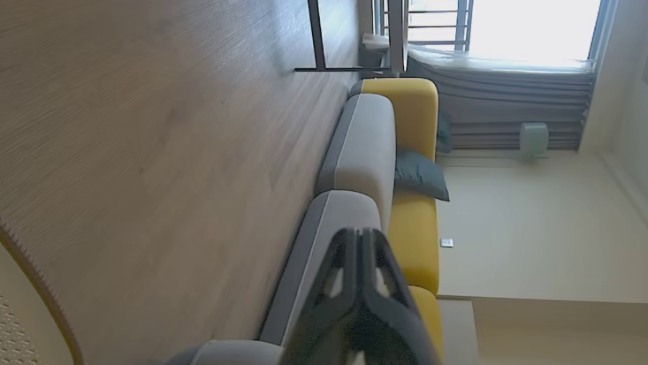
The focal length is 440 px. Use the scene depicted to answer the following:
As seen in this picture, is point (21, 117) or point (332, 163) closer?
point (21, 117)

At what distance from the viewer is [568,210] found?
295.3 centimetres

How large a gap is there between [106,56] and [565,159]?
12.075 feet

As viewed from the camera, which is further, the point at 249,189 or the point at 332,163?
the point at 332,163

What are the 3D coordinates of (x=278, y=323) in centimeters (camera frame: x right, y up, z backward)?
(-14.2, -43.6, -135.7)

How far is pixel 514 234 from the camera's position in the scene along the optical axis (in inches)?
111.18

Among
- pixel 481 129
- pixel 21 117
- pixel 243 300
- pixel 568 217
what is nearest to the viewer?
pixel 21 117

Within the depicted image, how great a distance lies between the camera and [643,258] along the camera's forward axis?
97.37 inches

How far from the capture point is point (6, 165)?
1.878ft

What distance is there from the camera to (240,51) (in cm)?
127.3

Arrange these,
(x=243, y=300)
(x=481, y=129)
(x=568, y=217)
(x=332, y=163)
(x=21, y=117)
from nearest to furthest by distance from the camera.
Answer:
(x=21, y=117) < (x=243, y=300) < (x=332, y=163) < (x=568, y=217) < (x=481, y=129)

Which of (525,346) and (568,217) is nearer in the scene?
(525,346)

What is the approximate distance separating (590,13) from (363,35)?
1851mm

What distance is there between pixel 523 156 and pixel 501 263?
134.3 centimetres

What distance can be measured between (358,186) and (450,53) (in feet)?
6.903

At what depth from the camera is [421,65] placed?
355.3 cm

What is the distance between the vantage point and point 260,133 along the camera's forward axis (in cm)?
143.5

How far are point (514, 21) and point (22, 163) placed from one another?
370.6cm

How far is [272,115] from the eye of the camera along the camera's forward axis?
1533 mm

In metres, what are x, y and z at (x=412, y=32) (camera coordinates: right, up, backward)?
(0.764, 1.310, -3.688)

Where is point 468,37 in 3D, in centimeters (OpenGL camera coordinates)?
(123.6, 124.7, -358.4)

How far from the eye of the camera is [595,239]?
2.685 meters

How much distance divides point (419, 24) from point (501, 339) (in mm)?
2599
